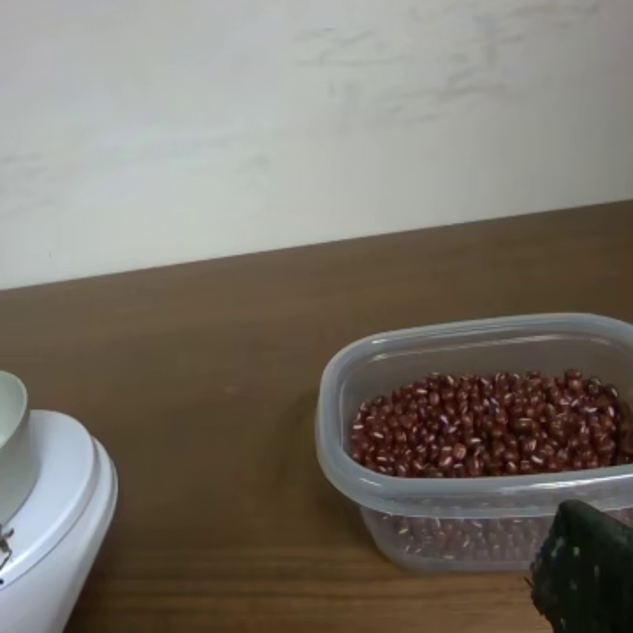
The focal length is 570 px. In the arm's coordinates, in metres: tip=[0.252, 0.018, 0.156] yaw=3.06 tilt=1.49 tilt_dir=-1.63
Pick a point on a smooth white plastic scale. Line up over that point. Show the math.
Smooth white plastic scale: at (60, 521)
Going straight down, the gripper lands: below the image
Gap right in the image: about -0.138 m
Gap up in the image: about 0.132 m
Image right, in the arm's axes = (cos(yaw), sin(yaw)) = (cos(3.06), sin(3.06)) = (-0.997, 0.082)
Image up, in the arm's axes = (-sin(yaw), cos(yaw)) = (-0.082, -0.997)
Move = gap right * image right + gap up * image up = -0.138 * (-0.997, 0.082) + 0.132 * (-0.082, -0.997) = (0.127, -0.143) m
New position = tip + move = (0.252, 0.018) + (0.127, -0.143) = (0.379, -0.125) m
Length of the move = sqrt(0.127^2 + (-0.143)^2) = 0.191 m
Lined up before the move (within 0.02 m)? 0.191 >= 0.02, so no
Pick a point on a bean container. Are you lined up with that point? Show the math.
Bean container: at (447, 524)
Going straight down, the gripper lands: below the image
Gap right in the image: about 0.045 m
Gap up in the image: about 0.095 m
Image right, in the arm's axes = (cos(yaw), sin(yaw)) = (cos(3.06), sin(3.06)) = (-0.997, 0.082)
Image up, in the arm's axes = (-sin(yaw), cos(yaw)) = (-0.082, -0.997)
Move = gap right * image right + gap up * image up = 0.045 * (-0.997, 0.082) + 0.095 * (-0.082, -0.997) = (-0.053, -0.091) m
New position = tip + move = (0.252, 0.018) + (-0.053, -0.091) = (0.199, -0.073) m
Length of the move = sqrt((-0.053)^2 + (-0.091)^2) = 0.105 m
Lined up (within 0.02 m)? 0.105 >= 0.02, so no
